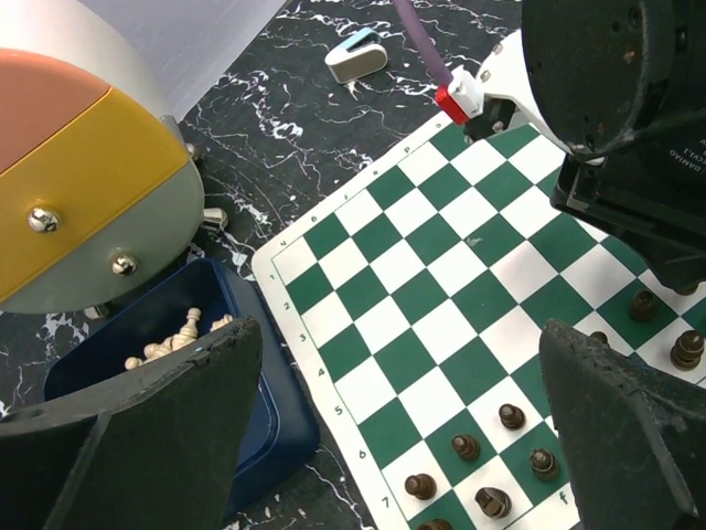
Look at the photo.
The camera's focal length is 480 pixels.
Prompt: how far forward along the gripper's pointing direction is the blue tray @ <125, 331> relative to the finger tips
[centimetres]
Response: 14.4 centimetres

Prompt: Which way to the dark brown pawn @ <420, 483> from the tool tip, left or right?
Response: right

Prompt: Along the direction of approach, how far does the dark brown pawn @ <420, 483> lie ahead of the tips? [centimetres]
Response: 0.7 centimetres

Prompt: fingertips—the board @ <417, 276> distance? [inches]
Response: 9.4 inches

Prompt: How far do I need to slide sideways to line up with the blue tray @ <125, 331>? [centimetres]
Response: 24.8 centimetres to the left

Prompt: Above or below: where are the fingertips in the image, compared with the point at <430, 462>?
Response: above

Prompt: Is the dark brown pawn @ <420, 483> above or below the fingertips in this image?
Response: below

